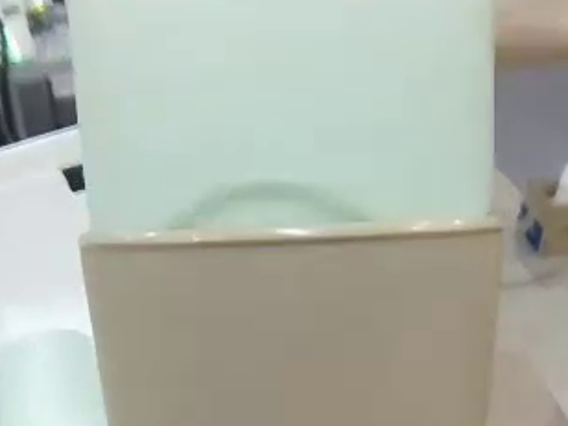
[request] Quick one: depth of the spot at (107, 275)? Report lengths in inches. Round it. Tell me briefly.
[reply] Estimated at 4 in.
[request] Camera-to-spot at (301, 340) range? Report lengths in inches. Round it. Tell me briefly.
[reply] Maybe 3 in.
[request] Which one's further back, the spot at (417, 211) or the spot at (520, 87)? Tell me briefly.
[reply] The spot at (520, 87) is more distant.
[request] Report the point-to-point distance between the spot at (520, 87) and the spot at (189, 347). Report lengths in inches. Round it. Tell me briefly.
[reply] I'd say 147 in.
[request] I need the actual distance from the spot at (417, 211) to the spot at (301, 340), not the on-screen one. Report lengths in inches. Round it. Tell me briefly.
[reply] Around 1 in.
